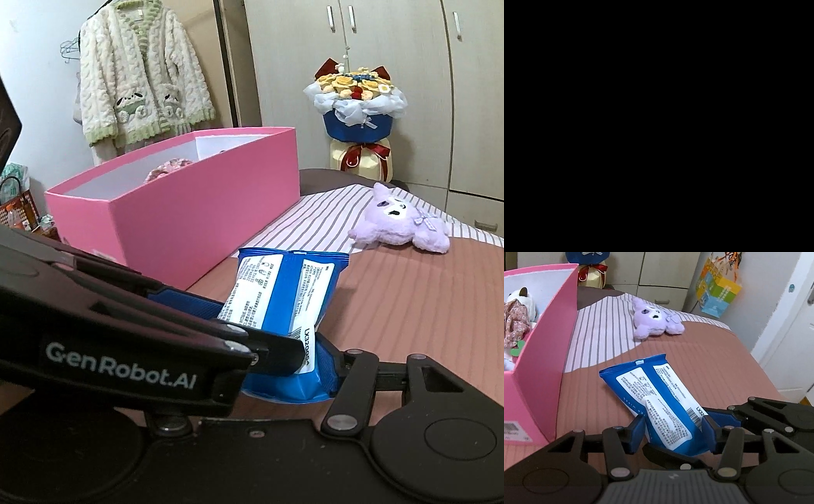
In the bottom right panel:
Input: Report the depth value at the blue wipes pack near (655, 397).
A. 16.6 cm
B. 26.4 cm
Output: A
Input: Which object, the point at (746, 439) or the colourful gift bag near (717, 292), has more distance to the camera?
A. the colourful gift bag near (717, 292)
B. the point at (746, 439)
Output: A
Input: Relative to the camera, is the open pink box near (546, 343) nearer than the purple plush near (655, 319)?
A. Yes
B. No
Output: A
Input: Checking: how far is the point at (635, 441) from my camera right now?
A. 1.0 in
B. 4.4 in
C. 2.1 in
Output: B
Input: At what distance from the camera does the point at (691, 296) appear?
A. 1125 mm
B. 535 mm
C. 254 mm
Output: A
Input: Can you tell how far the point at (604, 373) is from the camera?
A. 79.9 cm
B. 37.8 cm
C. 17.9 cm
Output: C
